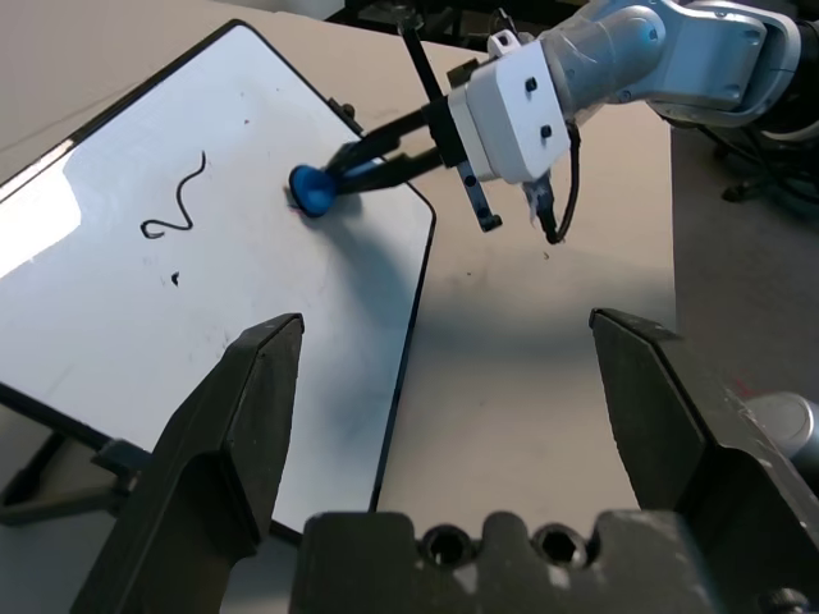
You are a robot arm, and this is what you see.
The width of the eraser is 1.4 centimeters.
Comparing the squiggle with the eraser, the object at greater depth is the eraser.
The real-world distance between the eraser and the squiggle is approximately 3.7 centimeters.
